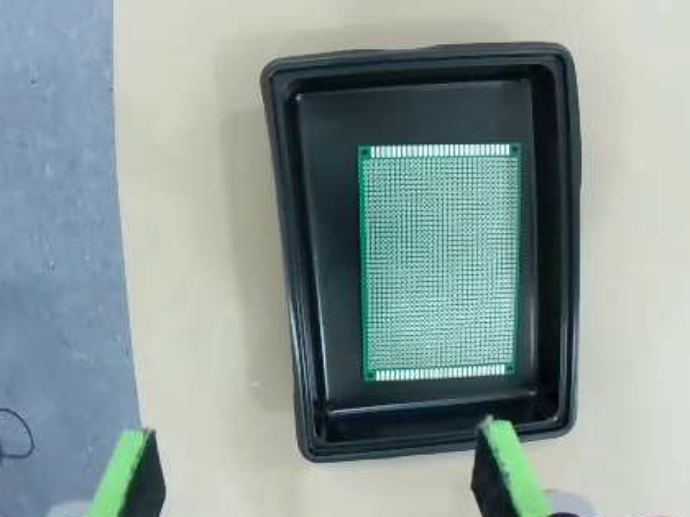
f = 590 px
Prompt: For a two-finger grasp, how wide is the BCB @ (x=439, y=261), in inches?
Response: 3.1 inches

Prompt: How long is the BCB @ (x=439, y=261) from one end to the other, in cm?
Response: Maybe 11.9 centimetres.

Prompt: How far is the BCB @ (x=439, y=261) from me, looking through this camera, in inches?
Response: Roughly 11.2 inches.

